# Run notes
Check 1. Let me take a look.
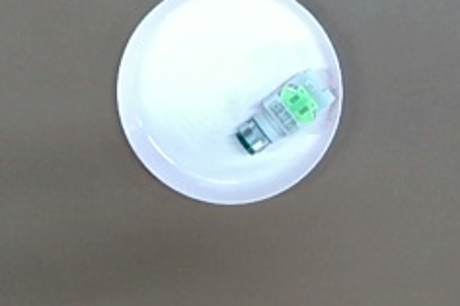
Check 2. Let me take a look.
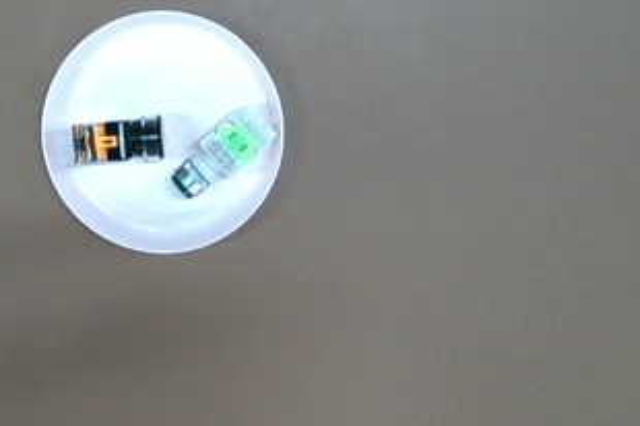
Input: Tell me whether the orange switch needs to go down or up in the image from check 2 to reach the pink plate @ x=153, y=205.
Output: Down
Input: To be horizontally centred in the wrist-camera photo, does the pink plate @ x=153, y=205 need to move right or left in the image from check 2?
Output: Right
